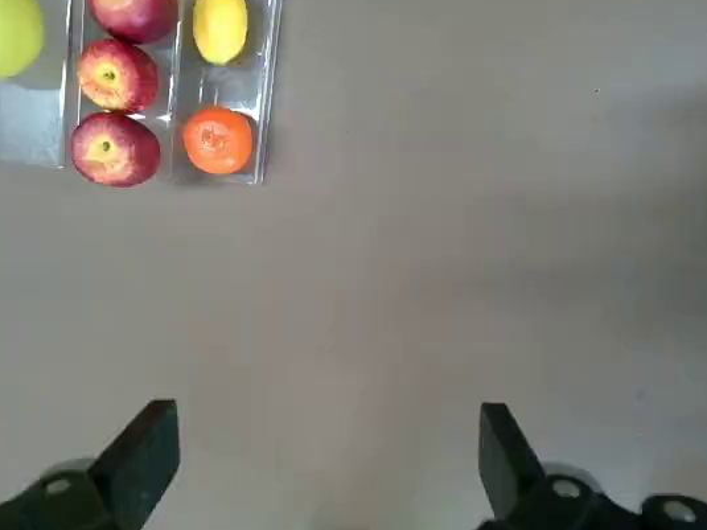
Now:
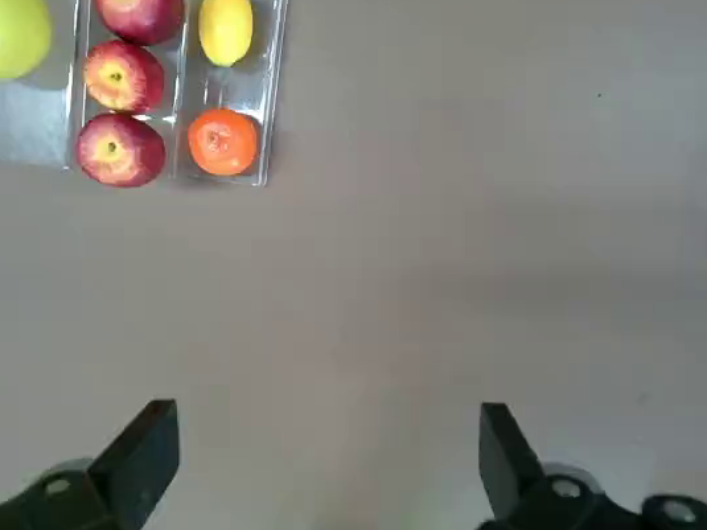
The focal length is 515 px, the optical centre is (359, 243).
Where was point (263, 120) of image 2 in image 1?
[259, 118]
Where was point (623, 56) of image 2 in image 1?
[620, 51]
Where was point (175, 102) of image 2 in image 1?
[169, 100]
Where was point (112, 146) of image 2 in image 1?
[107, 145]
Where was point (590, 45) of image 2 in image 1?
[586, 40]
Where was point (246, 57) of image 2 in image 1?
[241, 55]
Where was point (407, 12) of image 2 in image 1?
[403, 8]
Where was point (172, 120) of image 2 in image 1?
[167, 119]
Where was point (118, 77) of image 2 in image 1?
[111, 76]
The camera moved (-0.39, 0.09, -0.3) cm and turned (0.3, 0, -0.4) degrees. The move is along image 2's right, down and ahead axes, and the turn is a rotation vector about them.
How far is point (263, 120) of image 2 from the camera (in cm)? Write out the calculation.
Same point in image 1: (259, 118)
Lens distortion: small
Corrected for the turn = (259, 118) rotated by (-0.3, 0, 0.4) degrees = (260, 120)
Disparity in x = 260 - 263 = -3 px, too small to triangulate
Depth ~ 62.5 cm
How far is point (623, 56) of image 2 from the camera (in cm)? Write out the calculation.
Same point in image 1: (620, 51)
Lens distortion: small
Corrected for the turn = (620, 51) rotated by (-0.3, 0, 0.4) degrees = (621, 56)
Disparity in x = 621 - 623 = -2 px, too small to triangulate
Depth ~ 59.9 cm
